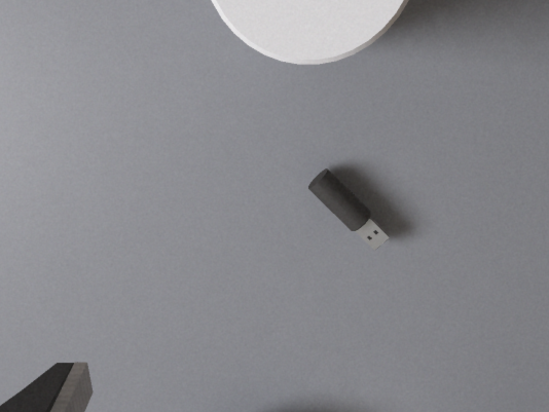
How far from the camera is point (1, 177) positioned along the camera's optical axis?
9.13 inches

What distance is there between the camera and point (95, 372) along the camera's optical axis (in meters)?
0.261

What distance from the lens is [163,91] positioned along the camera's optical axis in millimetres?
212

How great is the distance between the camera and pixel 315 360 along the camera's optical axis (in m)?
0.245

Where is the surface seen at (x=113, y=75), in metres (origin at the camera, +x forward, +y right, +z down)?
(0.212, -0.065, -0.053)

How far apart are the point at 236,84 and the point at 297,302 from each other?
0.099 meters

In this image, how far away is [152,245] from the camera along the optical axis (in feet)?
0.770

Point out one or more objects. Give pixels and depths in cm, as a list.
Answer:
- plug (348, 208): 20.6 cm

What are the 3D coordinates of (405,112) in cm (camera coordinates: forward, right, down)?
(20.4, 5.1, -3.7)

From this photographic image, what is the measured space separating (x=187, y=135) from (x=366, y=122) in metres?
0.073

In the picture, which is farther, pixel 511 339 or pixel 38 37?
pixel 511 339

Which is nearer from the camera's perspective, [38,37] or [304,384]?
[38,37]

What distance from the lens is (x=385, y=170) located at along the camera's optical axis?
8.36 inches

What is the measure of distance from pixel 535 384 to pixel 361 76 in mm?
160

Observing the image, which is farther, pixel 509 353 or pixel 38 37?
pixel 509 353

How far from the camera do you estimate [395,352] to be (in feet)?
0.786

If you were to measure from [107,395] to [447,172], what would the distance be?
0.641ft

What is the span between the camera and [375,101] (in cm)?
20.4
